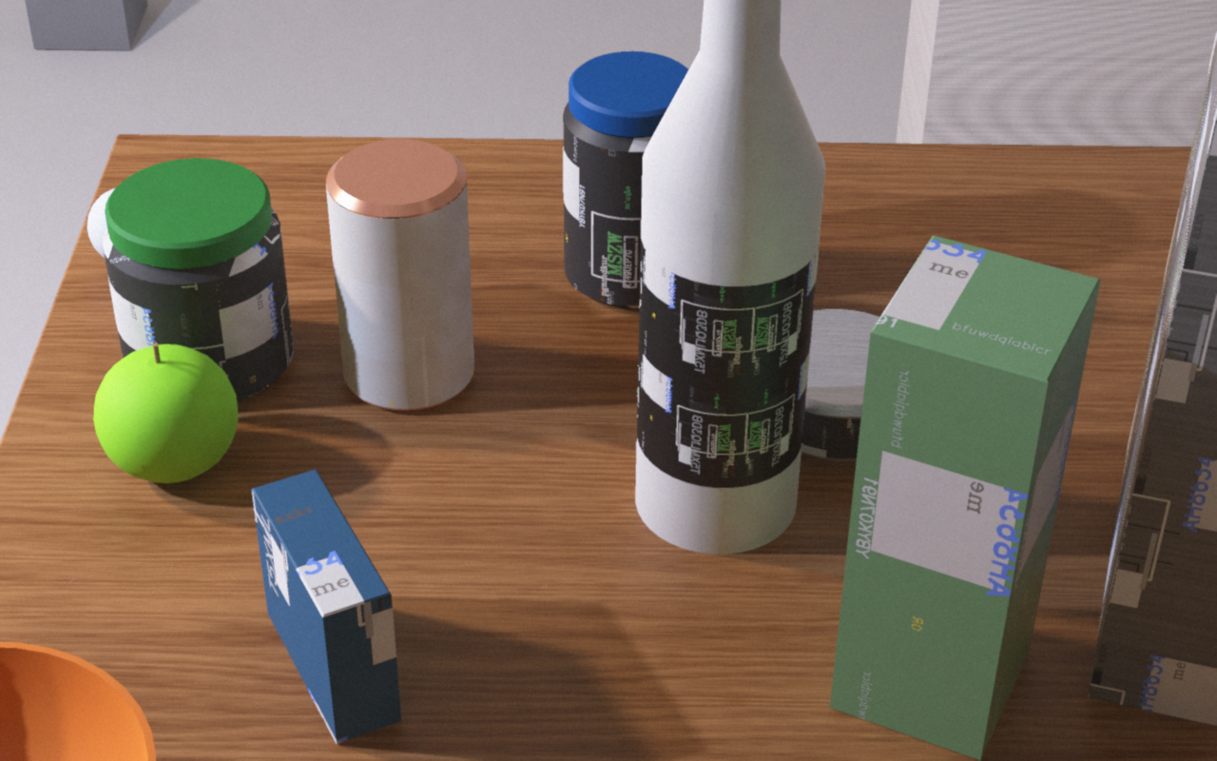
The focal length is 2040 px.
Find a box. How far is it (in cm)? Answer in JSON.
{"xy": [328, 605], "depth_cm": 79.8}
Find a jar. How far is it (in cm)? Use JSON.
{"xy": [201, 267], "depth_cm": 96.1}
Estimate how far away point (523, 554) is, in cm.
93.1
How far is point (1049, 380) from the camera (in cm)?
71.4
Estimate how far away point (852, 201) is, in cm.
116.5
